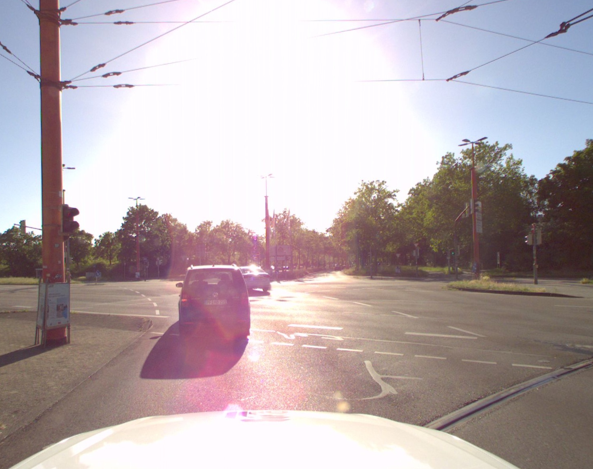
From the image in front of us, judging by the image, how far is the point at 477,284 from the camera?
21.1 m

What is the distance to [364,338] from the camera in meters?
8.12

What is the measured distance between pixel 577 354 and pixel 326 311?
22.5 ft

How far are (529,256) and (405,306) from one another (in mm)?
37108

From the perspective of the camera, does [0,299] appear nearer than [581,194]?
Yes

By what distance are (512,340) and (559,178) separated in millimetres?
37782

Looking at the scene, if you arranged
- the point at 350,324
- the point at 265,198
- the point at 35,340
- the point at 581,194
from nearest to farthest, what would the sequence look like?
the point at 35,340 < the point at 350,324 < the point at 581,194 < the point at 265,198

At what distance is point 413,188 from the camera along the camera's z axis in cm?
7359

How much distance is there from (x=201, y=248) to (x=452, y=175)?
39.8 metres

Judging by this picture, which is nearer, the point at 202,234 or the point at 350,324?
the point at 350,324

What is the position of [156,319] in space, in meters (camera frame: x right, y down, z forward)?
(-4.30, 2.55, 11.15)

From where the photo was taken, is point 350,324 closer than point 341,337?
No

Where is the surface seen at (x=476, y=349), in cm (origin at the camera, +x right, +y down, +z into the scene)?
(319, 206, 727)

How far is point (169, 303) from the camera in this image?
16150 mm

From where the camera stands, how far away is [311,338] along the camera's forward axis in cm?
820

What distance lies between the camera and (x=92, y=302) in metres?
17.2

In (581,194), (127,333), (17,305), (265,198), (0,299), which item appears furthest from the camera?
(265,198)

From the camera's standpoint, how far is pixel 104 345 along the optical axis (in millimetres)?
7206

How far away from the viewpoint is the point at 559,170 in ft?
135

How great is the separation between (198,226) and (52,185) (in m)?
72.5

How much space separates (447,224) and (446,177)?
8.38 m

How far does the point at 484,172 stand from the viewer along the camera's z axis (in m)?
54.3

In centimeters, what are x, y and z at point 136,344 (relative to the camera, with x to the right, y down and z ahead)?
(-326, 219, 732)
